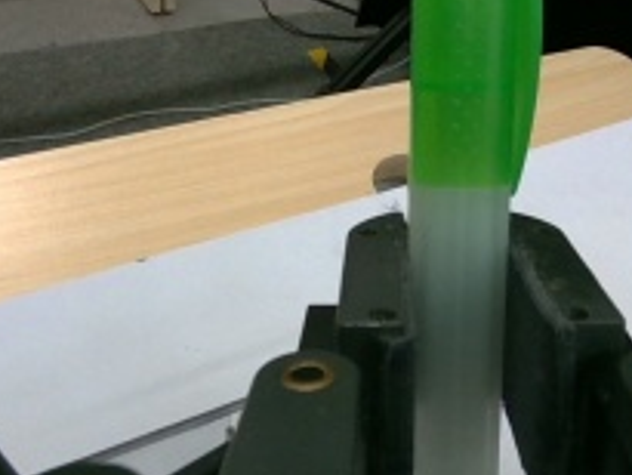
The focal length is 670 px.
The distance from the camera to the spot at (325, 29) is 1.73 m.
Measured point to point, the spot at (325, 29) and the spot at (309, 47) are 0.10 m apart.
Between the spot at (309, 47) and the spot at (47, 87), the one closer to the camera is the spot at (47, 87).
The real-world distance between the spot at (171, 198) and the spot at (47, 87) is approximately 1.22 m.
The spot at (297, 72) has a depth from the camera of 1.59 m.
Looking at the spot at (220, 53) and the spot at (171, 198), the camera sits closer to the spot at (171, 198).
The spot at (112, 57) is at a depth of 1.52 m.
